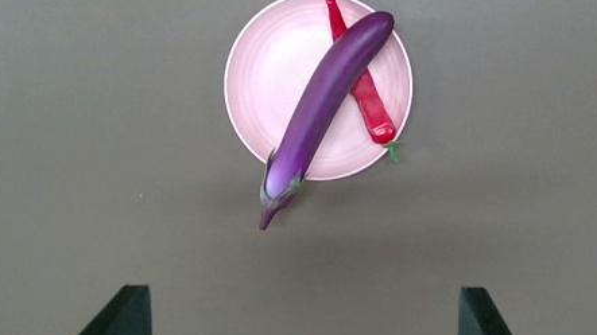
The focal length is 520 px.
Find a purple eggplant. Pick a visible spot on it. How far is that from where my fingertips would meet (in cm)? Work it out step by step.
Where the fingertips would meet: pixel (306, 298), depth ~ 16.4 cm
Purple eggplant: pixel (355, 49), depth ~ 51.4 cm
Ahead = object depth - fingertip depth = 51.4 - 16.4 = 35.0 cm
Right of the fingertips ~ 2.5 cm
Down from the fingertips ~ -11.4 cm
Total distance = sqrt(ahead**2 + right**2 + down**2) = sqrt(35.0**2 + 2.5**2 + (-11.4)**2) = 36.9 cm
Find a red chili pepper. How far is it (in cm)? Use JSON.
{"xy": [379, 123], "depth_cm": 53.0}
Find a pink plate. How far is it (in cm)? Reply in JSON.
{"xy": [279, 47], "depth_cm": 56.5}
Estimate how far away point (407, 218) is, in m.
0.574
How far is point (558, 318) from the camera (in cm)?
56.9
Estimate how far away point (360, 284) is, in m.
0.582
